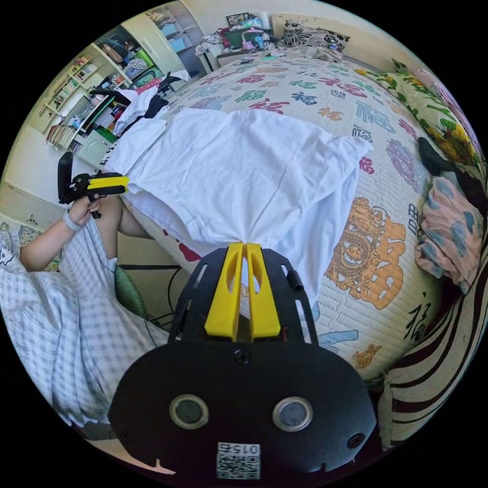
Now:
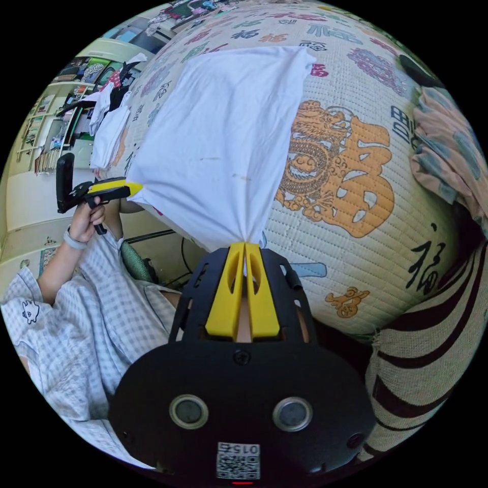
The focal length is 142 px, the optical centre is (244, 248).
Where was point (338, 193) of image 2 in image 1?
[372, 278]
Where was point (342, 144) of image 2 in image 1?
[378, 240]
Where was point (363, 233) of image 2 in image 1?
[383, 305]
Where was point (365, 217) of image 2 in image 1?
[385, 295]
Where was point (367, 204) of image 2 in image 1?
[387, 285]
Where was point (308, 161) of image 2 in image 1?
[357, 251]
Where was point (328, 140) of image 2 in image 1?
[370, 235]
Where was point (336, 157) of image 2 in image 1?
[374, 250]
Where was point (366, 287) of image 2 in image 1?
[380, 343]
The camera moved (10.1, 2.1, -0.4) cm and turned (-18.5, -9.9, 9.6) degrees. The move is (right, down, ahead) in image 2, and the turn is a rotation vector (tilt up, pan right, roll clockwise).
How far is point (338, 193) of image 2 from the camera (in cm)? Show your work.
Match in image 1: (372, 278)
Lens distortion: too large to triangulate
Depth by eye: about 11.3 cm
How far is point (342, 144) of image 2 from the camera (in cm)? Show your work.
Match in image 1: (378, 240)
Lens distortion: too large to triangulate
Depth by eye: about 9.9 cm
